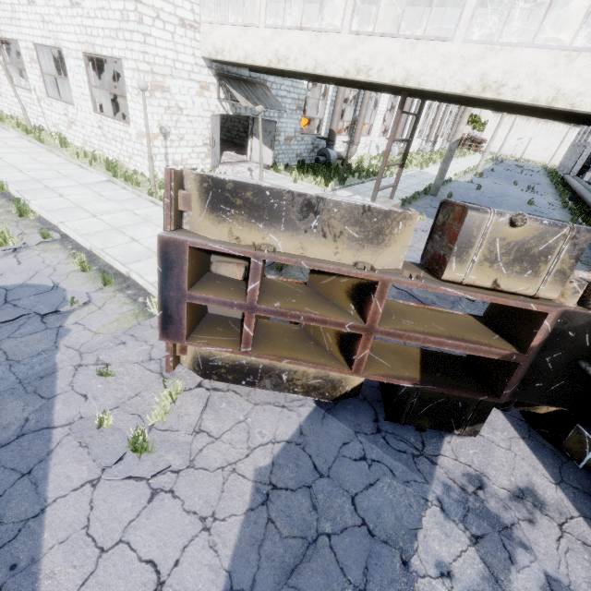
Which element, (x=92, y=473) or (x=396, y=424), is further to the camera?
(x=396, y=424)

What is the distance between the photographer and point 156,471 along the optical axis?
334 centimetres

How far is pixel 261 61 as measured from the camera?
10.4 metres

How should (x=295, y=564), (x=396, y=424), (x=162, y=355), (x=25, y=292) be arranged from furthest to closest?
(x=25, y=292), (x=162, y=355), (x=396, y=424), (x=295, y=564)

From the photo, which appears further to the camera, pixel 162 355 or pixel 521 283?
pixel 162 355

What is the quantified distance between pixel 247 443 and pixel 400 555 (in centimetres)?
202

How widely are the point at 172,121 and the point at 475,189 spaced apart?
22022mm

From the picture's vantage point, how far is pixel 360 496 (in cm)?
350

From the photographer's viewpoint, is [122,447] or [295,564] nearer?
[295,564]

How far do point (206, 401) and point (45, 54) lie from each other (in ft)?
98.8

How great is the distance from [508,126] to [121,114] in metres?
78.4

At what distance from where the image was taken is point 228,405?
4215 millimetres

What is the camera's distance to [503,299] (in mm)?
3314

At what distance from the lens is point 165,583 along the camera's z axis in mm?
2654

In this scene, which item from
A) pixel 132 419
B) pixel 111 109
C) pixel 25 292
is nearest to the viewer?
pixel 132 419

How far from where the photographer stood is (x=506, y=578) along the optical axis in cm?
307

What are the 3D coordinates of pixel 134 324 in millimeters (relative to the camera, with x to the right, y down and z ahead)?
(-2863, 517, 5250)

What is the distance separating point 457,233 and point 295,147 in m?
18.2

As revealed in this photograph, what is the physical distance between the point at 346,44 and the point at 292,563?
1171 centimetres

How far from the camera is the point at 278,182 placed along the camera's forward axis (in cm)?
1526

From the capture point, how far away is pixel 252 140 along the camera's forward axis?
1588cm

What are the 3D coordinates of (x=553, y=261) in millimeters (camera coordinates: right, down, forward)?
(2880, -376, 3297)

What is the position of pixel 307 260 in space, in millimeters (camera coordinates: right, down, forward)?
(141, -391, 3340)
